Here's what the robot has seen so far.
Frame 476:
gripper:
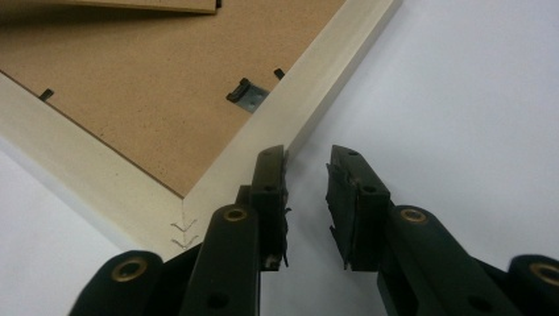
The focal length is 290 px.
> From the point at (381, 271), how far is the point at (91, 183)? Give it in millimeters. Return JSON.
{"value_mm": 99}
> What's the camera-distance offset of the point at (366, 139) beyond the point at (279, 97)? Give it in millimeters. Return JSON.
{"value_mm": 22}
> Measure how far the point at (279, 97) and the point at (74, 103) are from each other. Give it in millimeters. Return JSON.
{"value_mm": 99}
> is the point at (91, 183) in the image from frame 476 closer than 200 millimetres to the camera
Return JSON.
{"value": true}
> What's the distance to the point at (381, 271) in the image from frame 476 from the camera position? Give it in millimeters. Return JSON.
{"value_mm": 75}
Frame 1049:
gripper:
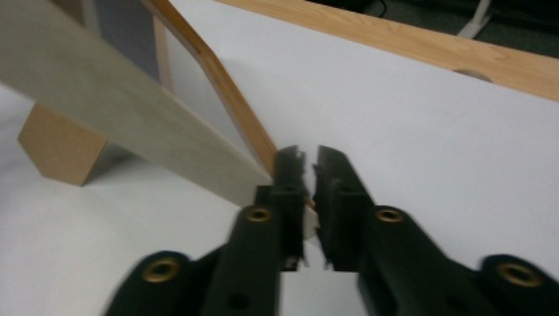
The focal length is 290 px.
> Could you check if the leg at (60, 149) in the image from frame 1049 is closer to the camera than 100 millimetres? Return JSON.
{"value": false}
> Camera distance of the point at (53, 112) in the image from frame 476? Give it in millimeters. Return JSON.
{"value_mm": 130}
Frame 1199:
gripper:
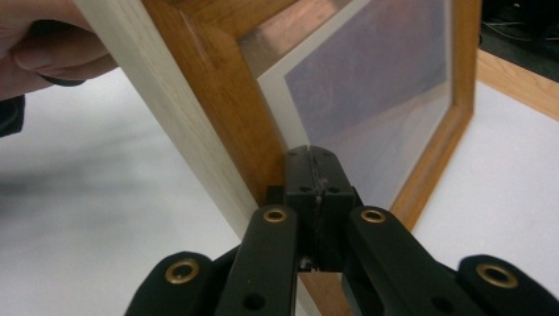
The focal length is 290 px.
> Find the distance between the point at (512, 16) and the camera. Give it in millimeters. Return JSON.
{"value_mm": 1473}
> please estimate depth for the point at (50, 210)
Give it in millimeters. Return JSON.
{"value_mm": 239}
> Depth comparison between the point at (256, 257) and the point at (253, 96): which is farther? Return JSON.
{"value": "point at (253, 96)"}
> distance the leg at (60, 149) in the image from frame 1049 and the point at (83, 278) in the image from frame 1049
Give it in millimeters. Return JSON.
{"value_mm": 101}
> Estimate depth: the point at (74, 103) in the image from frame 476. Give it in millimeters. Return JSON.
{"value_mm": 135}
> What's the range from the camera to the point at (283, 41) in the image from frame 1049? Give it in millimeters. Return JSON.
{"value_mm": 356}
